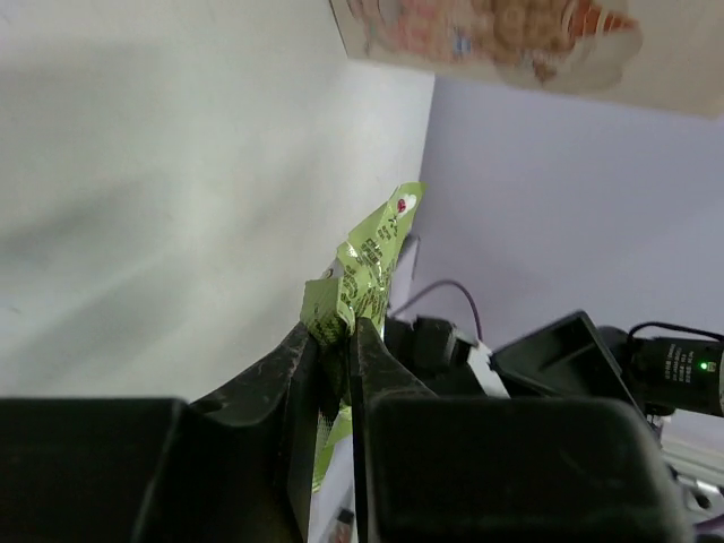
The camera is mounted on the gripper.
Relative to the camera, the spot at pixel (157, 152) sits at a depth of 20.2 centimeters.
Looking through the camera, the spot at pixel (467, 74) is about 34.0 centimeters away.
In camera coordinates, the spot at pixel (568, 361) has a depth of 29.5 centimeters.
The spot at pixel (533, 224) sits 78.3 centimeters from the camera.
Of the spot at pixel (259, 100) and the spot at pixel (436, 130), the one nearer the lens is the spot at pixel (259, 100).
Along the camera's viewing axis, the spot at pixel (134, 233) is 20.2 centimeters out.
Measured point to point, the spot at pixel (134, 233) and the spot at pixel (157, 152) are 3.9 centimeters apart.
